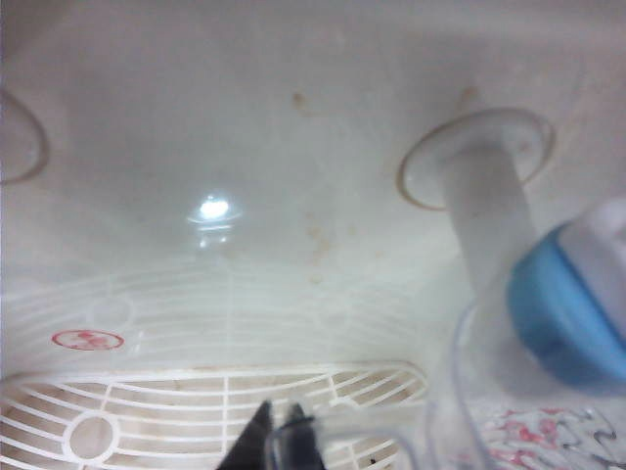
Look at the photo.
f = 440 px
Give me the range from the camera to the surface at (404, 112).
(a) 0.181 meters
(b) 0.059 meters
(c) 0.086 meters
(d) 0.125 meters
c
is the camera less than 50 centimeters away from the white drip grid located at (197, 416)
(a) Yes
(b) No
a
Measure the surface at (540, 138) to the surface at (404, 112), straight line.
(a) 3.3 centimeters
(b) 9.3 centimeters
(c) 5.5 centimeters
a
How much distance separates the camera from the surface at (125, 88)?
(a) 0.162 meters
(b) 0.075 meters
b
